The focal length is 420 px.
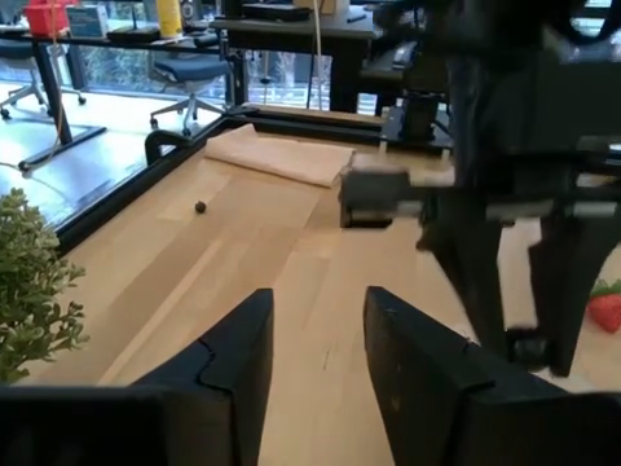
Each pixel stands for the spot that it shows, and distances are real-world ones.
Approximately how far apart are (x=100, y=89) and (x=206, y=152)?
3.837 m

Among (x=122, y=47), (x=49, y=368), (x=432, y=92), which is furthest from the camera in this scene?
(x=122, y=47)

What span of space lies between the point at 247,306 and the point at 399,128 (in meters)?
0.763

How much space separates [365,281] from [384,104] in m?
0.783

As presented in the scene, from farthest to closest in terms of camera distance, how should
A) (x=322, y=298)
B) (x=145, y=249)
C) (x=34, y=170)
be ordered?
1. (x=34, y=170)
2. (x=145, y=249)
3. (x=322, y=298)

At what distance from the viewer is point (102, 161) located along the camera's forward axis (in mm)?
3022

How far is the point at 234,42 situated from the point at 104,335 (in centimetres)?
103.6

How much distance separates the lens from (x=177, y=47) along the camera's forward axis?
2.087 meters

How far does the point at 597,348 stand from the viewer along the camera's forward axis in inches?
15.39

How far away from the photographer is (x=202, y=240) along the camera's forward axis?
50.6 cm

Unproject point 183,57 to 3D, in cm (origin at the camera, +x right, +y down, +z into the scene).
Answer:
(-102.3, -140.5, 329.9)

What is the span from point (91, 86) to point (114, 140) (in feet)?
3.079

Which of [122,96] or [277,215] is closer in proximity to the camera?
[277,215]

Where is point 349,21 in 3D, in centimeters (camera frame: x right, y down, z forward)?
(10.8, -58.8, 117.5)

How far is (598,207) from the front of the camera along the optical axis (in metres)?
0.209

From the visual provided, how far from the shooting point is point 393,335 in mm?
96

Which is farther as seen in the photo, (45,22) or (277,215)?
(45,22)

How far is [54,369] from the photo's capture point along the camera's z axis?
0.331m

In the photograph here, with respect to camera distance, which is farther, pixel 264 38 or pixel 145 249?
pixel 264 38

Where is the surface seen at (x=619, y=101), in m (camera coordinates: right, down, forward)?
(0.118, -0.050, 0.167)

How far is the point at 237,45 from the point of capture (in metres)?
1.187

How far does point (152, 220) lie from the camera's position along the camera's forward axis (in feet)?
1.766

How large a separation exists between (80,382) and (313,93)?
1015 mm
